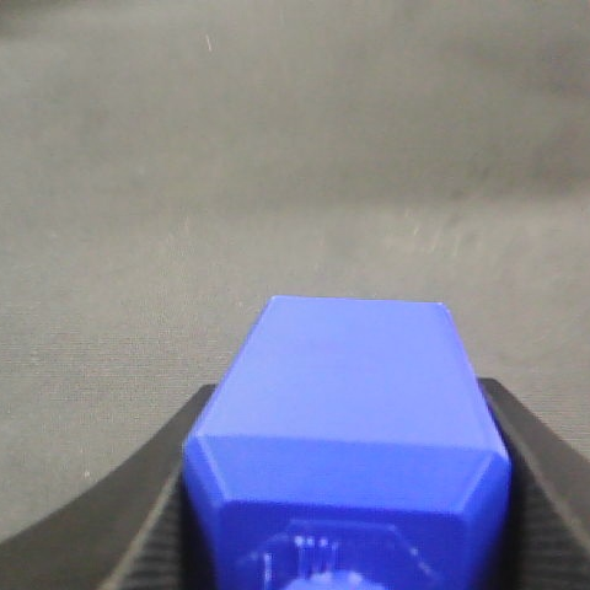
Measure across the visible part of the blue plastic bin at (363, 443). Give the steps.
Actual span ≈ 4.7 cm
Endpoints: (186, 443), (504, 443)
Apparent span = 504 − 186 = 318 px
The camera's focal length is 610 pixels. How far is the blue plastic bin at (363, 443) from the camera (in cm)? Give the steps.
Depth = focal length × actual span ÷ apparent span = 610 × 4.7 ÷ 318 = 9.0 cm
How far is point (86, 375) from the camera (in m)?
0.48
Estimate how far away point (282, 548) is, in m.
0.08
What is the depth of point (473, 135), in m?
0.62
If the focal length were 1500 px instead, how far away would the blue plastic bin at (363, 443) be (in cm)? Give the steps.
Depth = focal length × actual span ÷ apparent span = 1500 × 4.7 ÷ 318 = 22.2 cm
